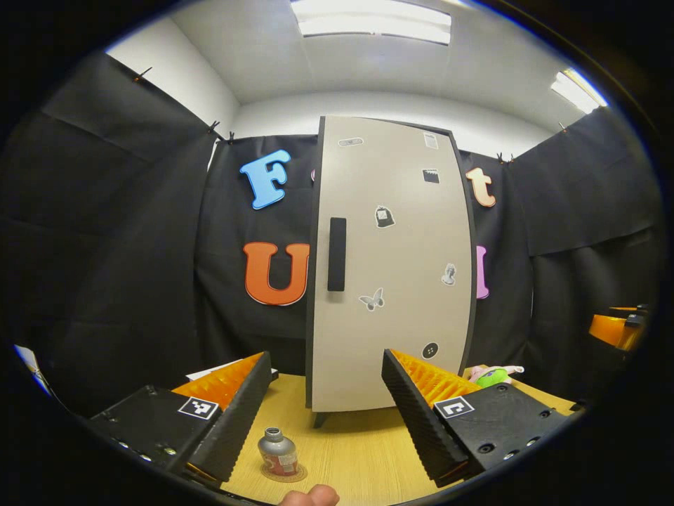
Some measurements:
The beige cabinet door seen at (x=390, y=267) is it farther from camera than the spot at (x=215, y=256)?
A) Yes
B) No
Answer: B)
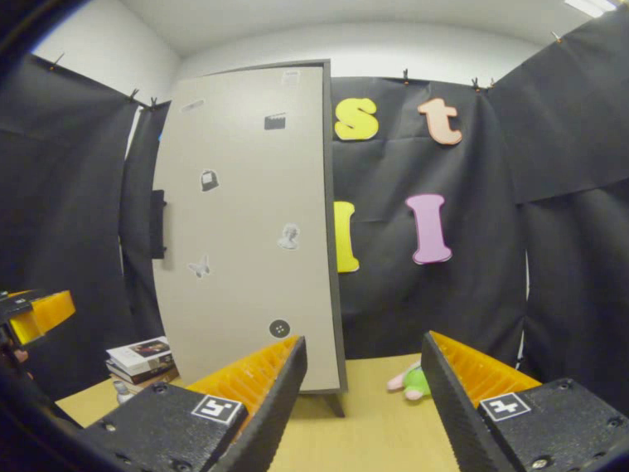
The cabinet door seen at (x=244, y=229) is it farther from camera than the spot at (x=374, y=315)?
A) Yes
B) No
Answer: B)
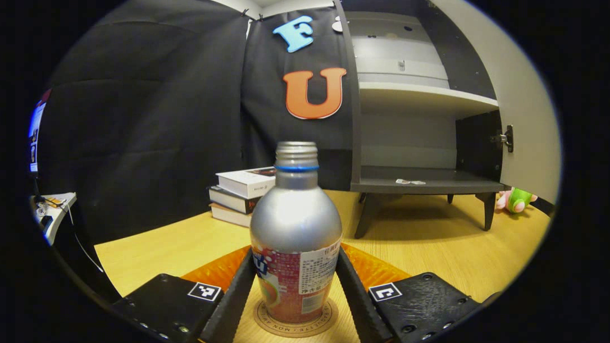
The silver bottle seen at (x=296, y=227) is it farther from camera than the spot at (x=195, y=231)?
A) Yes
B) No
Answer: B)
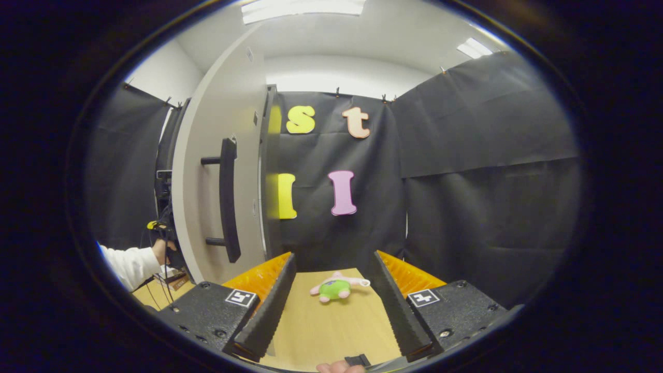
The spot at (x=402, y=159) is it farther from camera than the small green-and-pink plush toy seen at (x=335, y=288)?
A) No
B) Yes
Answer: B)
